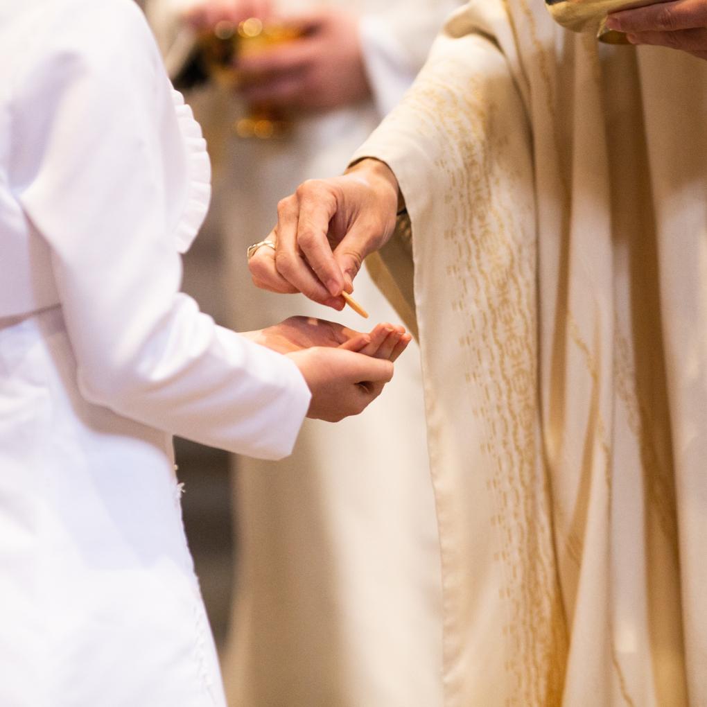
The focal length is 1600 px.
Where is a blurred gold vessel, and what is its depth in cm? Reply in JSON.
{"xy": [230, 75], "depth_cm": 229.1}
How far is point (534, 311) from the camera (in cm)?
166.9
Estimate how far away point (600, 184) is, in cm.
161.7
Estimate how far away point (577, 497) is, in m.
1.640
